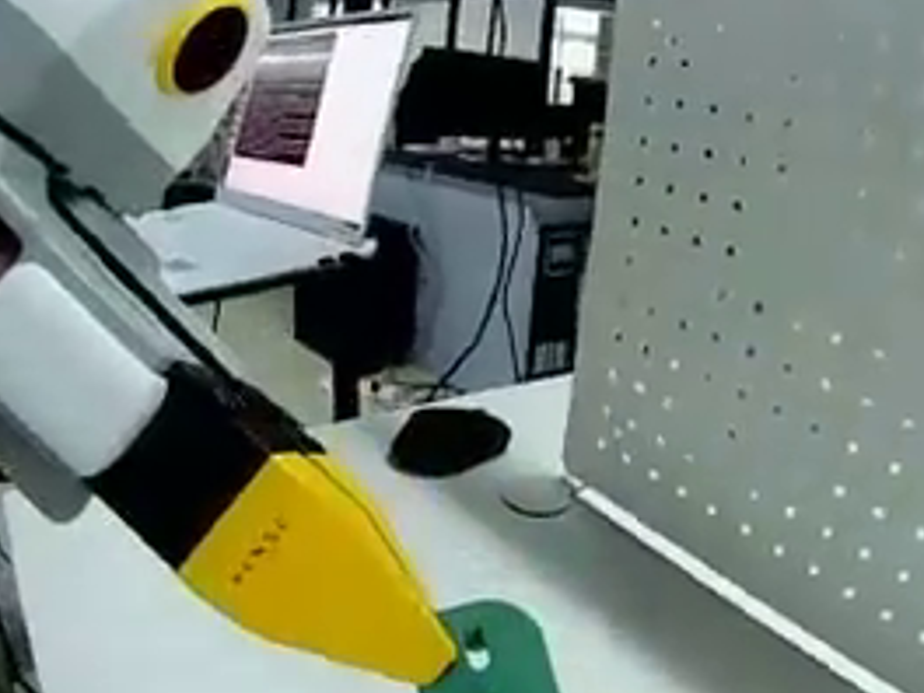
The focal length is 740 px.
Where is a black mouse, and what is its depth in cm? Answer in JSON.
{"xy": [442, 442], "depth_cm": 57.8}
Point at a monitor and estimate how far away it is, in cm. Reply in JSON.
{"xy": [323, 82], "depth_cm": 76.4}
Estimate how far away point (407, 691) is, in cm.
34.2
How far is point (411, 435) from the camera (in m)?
0.580
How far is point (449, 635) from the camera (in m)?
0.122
